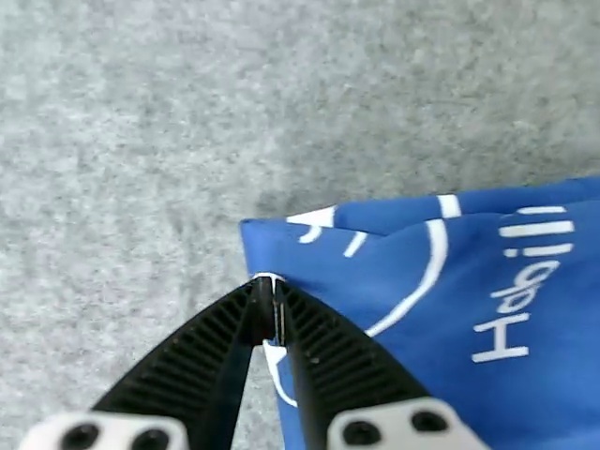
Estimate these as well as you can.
The scene depth at the fabric at (395, 272) is 12.9cm.
The scene depth at the surface at (308, 412) is 8.6cm.
The surface at (240, 132) lies at roughly 13.3cm from the camera.
Between the surface at (493, 333) and the surface at (330, 426), the nearer to the camera turns out to be the surface at (330, 426).
